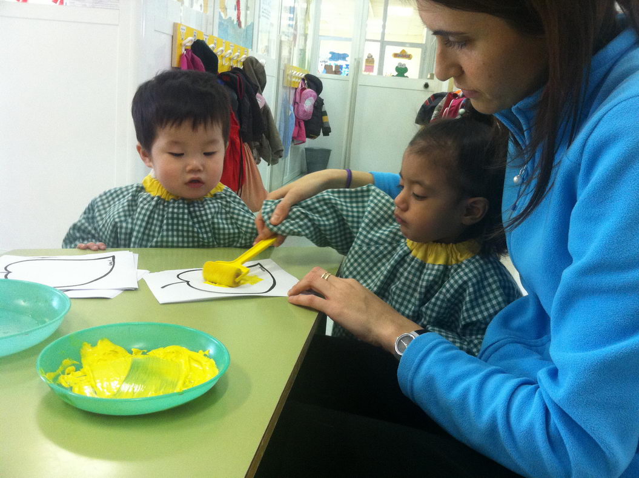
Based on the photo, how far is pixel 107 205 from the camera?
1.35m

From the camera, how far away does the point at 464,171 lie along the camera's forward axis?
3.53 feet

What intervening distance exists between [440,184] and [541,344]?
41 cm

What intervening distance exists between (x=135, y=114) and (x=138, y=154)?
80 centimetres

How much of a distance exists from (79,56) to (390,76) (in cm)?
389

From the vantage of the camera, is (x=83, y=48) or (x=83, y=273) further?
(x=83, y=48)

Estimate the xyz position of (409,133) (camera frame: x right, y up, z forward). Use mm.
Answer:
(913, 1064, 5430)

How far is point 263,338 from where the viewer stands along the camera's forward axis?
735mm

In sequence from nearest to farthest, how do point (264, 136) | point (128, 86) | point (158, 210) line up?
point (158, 210) < point (128, 86) < point (264, 136)

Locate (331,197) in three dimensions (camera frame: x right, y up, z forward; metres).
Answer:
(0.03, 0.09, 1.21)

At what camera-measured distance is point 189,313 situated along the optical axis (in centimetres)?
80

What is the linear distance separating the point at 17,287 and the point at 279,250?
0.59 metres

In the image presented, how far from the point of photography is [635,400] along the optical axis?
503 mm

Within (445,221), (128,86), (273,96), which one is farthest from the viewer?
(273,96)

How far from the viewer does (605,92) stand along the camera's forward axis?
587 millimetres

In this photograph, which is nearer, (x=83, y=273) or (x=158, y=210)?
(x=83, y=273)

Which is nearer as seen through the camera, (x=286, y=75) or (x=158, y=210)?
(x=158, y=210)

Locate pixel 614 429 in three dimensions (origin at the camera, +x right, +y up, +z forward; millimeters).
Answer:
(280, -181, 509)

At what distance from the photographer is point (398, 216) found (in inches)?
44.0

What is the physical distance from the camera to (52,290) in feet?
2.48

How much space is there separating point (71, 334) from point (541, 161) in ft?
1.92

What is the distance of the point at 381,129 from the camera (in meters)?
5.67

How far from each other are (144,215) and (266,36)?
9.52 ft
